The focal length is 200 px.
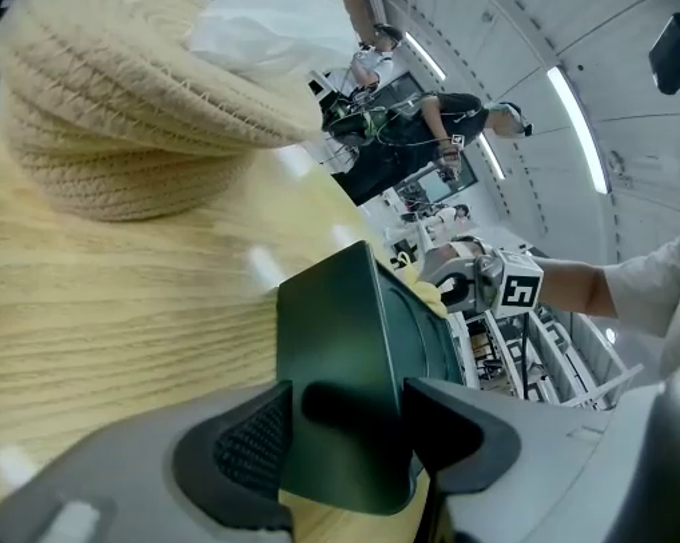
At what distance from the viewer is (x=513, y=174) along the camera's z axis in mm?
3205

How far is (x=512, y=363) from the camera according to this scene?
1.433m

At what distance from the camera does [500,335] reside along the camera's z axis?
1.764 m

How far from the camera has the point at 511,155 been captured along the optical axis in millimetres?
2950

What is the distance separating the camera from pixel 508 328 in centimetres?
190.0
